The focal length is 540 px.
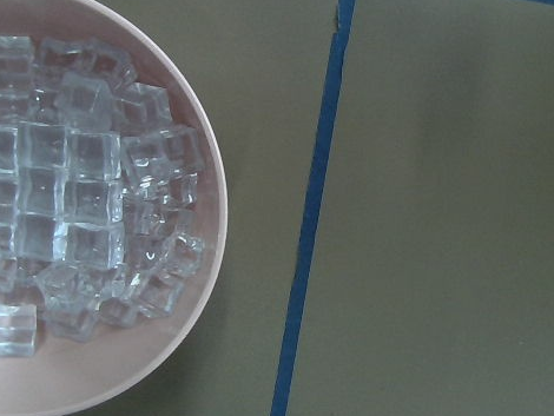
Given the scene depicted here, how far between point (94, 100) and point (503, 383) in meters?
0.31

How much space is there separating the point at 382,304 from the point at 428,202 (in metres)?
0.07

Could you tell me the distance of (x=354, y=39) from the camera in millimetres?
332

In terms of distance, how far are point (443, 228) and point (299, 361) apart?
0.13m

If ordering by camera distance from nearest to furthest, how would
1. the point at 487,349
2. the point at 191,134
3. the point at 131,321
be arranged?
the point at 191,134 → the point at 131,321 → the point at 487,349

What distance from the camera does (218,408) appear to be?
36.1 centimetres

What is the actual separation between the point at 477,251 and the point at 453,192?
42mm

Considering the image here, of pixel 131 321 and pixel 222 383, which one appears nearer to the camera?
pixel 131 321

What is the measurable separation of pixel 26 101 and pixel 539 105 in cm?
29.9

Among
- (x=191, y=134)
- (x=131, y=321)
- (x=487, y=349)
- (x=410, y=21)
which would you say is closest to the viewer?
(x=191, y=134)

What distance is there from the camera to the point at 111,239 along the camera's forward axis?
292 millimetres

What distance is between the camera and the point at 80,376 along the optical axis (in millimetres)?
285

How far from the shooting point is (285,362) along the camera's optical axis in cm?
35.7

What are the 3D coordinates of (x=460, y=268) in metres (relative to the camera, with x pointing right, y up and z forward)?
(0.119, -0.039, 0.348)

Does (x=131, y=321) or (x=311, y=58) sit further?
(x=311, y=58)

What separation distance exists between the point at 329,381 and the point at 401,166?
0.15 metres

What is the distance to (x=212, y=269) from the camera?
25.5 centimetres

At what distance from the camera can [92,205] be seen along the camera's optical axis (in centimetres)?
28.8

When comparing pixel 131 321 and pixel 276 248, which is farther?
pixel 276 248

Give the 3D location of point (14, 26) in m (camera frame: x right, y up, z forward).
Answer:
(-0.133, 0.092, 0.284)

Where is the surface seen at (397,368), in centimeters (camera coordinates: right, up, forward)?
(8.0, -10.6, 35.6)

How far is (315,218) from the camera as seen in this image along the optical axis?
0.34 metres

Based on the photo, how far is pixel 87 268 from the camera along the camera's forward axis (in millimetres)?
295
